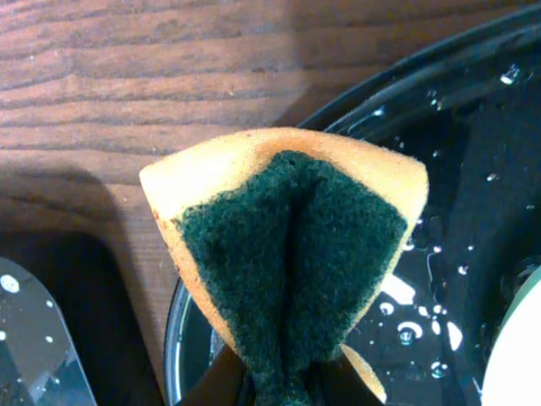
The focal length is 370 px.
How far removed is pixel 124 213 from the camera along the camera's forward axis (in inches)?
7.09

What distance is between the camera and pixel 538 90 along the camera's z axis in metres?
0.107

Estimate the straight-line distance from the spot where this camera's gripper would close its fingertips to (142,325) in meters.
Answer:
0.136

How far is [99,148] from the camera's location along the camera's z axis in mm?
171

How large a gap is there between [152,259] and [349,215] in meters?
0.144

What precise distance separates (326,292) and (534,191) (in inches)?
3.71

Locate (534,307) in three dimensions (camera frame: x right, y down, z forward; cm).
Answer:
(8.6, 3.4, 11.5)

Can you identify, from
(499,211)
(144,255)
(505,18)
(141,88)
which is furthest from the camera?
(144,255)

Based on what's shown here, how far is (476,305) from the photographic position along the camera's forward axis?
136mm

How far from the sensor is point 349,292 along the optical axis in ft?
0.216

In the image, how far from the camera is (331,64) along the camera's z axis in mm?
126

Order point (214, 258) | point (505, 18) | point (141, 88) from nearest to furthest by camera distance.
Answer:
point (214, 258) < point (505, 18) < point (141, 88)

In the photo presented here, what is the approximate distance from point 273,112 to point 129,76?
6.4cm

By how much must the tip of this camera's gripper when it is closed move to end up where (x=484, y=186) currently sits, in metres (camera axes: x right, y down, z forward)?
(0.071, -0.039, 0.027)

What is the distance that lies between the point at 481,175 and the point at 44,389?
0.988 ft

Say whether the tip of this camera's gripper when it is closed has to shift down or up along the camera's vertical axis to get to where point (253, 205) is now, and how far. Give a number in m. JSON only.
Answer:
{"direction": "up", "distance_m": 0.033}

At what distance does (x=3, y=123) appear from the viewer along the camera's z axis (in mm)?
183

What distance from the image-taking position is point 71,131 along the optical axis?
0.565ft

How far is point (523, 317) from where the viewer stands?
0.117 m

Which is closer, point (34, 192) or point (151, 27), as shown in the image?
point (151, 27)

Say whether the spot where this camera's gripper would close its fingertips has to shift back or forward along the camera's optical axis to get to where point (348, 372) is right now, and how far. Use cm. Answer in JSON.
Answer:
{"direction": "back", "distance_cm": 3.2}

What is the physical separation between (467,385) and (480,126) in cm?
10.4

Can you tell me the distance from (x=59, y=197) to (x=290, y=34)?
0.470ft

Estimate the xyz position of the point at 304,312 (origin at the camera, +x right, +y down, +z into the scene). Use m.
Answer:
(0.007, 0.021, 0.070)

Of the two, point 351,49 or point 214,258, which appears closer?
point 214,258

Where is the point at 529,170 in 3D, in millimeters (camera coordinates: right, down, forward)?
(84, -10, 116)

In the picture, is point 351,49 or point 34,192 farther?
point 34,192
